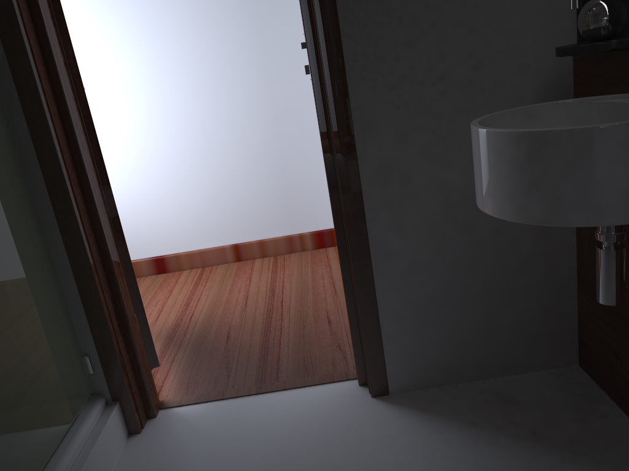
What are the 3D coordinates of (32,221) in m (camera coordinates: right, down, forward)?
(-0.77, -0.04, 1.49)

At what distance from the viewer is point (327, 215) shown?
3200 mm

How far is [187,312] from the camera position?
8.63 feet

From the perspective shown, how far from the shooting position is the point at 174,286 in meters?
3.02

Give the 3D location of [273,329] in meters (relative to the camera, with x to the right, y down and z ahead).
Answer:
(-0.17, 0.40, 2.31)

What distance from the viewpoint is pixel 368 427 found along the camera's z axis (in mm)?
1600

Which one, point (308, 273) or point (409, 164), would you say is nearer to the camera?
point (409, 164)

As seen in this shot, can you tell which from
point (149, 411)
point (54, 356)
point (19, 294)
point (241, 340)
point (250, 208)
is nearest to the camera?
point (19, 294)

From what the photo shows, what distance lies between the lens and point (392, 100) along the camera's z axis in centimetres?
147

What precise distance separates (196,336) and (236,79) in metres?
1.43

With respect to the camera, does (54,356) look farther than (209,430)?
No

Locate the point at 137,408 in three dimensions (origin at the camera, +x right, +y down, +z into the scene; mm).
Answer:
(-569, 555, 1750)

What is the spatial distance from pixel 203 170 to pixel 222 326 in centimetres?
106

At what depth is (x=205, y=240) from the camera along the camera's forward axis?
322cm

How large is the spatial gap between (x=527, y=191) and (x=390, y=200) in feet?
2.06

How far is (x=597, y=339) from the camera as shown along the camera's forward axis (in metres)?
1.57

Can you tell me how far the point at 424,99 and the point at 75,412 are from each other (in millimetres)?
1315

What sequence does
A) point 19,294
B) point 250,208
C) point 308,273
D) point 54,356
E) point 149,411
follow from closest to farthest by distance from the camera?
1. point 19,294
2. point 54,356
3. point 149,411
4. point 308,273
5. point 250,208

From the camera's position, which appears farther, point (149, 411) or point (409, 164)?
point (149, 411)

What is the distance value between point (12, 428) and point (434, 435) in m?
1.07

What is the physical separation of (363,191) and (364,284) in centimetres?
28

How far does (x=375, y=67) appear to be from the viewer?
145cm

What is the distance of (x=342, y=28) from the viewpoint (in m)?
1.42
